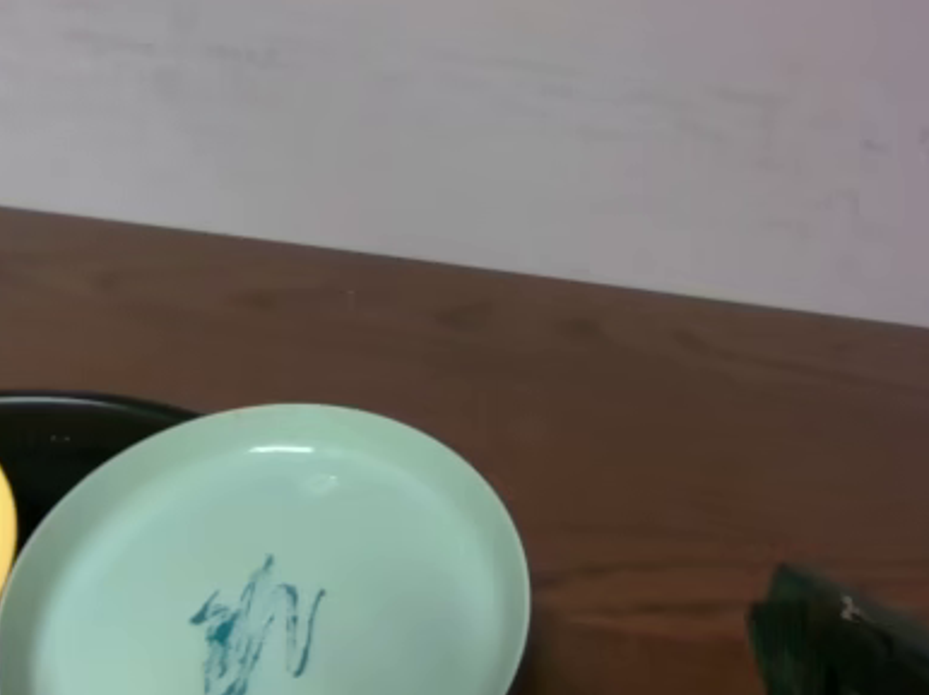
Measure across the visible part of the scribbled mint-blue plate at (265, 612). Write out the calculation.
Actual size: about 17.6 cm
Edges: (3, 598), (528, 598)
Apparent size = 528 - 3 = 525 px
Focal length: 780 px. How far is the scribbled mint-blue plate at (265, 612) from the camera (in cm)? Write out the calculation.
Depth = focal length * actual size / apparent size = 780 * 17.6 / 525 = 26.1 cm
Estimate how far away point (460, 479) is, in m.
0.30
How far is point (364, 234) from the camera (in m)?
0.61
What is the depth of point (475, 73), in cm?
53.8
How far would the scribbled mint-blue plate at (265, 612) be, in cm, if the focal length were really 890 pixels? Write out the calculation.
Depth = focal length * actual size / apparent size = 890 * 17.6 / 525 = 29.8 cm
